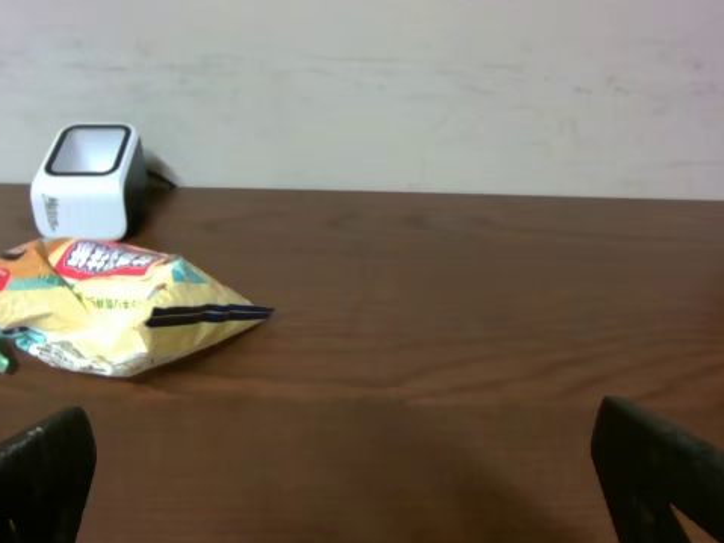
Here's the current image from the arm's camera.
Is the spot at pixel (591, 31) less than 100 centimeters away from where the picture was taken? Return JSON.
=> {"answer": true}
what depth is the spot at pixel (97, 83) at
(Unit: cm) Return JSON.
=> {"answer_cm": 53.5}
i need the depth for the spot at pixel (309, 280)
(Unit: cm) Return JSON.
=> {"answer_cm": 44.2}
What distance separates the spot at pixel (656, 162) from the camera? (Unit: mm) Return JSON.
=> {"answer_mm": 611}
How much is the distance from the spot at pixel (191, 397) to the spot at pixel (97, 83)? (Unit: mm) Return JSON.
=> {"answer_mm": 413}
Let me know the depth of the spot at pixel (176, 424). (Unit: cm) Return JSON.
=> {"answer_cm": 29.8}
